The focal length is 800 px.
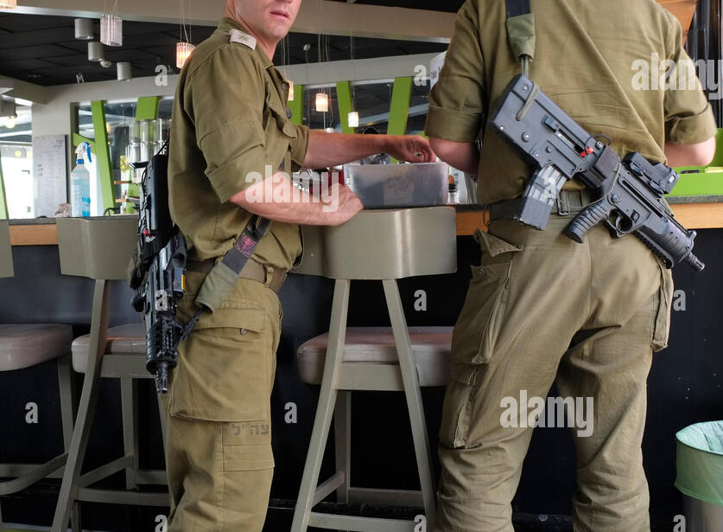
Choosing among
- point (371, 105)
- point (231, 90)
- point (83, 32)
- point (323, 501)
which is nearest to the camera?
point (231, 90)

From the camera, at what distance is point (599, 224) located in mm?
1750

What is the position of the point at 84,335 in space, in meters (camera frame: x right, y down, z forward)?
(-0.96, 0.24, 2.70)

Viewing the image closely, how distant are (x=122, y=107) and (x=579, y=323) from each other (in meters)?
12.3

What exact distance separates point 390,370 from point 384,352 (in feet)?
0.16

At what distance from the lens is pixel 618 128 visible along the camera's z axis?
5.81 feet

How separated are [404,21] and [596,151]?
778 cm

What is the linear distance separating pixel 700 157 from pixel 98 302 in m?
1.70

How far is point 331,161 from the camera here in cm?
219

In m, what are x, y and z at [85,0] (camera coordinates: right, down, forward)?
(-2.72, -2.61, 7.57)

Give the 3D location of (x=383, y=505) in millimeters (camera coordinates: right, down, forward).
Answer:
(61, 686, 2343)

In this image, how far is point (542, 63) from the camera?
175 centimetres

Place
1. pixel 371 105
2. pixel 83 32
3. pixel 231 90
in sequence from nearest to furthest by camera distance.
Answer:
pixel 231 90 < pixel 83 32 < pixel 371 105

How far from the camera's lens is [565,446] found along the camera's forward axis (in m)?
2.47

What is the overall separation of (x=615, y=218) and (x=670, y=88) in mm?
356

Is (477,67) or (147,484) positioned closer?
(477,67)

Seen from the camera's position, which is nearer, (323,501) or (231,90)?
(231,90)

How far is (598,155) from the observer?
1.74m

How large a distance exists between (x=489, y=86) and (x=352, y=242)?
477 mm

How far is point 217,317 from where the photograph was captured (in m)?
1.73

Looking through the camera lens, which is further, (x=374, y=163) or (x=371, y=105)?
(x=371, y=105)

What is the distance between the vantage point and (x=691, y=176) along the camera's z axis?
7.16ft

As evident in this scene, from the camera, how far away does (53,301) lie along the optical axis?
119 inches
